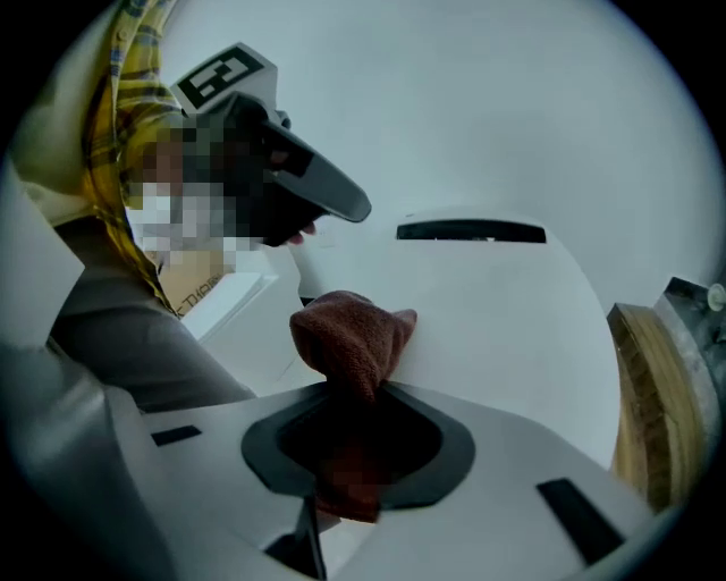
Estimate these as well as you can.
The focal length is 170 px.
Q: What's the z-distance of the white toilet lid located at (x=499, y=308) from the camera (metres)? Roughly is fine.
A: 0.18 metres
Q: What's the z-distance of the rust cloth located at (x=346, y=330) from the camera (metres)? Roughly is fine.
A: 0.10 metres
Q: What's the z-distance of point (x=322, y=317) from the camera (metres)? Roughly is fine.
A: 0.10 metres
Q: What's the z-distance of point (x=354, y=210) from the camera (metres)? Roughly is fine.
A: 0.13 metres
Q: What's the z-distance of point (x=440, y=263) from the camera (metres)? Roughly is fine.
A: 0.26 metres
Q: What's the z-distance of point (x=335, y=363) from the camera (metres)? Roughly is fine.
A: 0.09 metres
